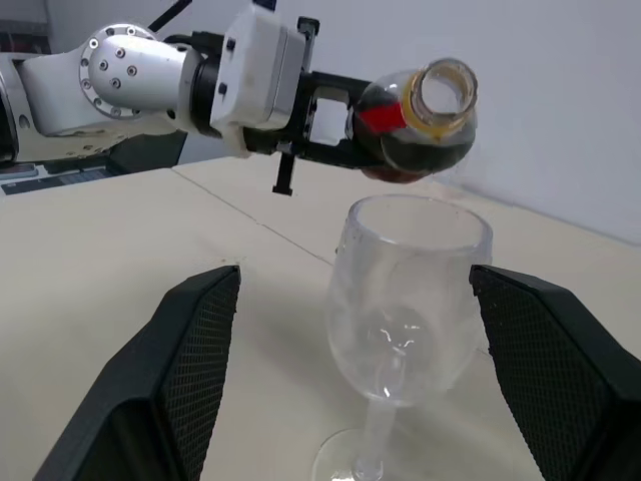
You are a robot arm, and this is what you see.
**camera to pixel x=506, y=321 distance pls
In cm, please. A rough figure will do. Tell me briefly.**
The depth is 9cm.

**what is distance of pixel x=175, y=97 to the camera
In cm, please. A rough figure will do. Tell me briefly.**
Roughly 22cm.

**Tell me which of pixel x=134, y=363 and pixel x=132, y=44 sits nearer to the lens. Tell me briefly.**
Pixel x=134, y=363 is nearer the lens.

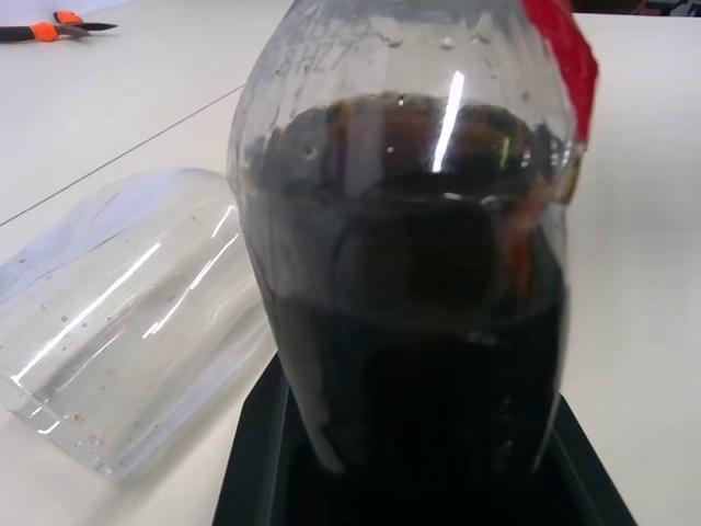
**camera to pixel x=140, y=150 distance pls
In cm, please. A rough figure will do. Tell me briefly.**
The depth is 28cm.

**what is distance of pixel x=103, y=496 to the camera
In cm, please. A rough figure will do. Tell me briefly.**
Roughly 12cm.

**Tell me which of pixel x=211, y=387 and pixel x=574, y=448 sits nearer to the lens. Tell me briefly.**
Pixel x=574, y=448 is nearer the lens.

